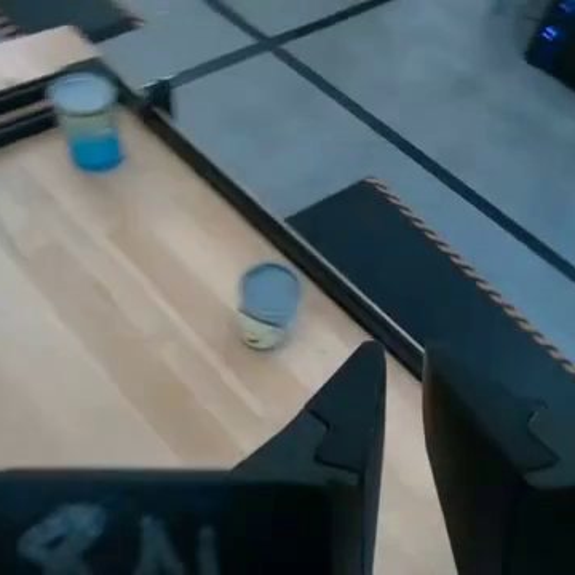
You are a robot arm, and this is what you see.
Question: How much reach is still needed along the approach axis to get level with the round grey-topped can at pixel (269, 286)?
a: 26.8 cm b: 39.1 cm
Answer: b

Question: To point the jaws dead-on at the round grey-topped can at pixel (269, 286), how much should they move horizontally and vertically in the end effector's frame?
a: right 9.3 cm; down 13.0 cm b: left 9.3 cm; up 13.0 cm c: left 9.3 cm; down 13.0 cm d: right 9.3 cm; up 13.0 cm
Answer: c

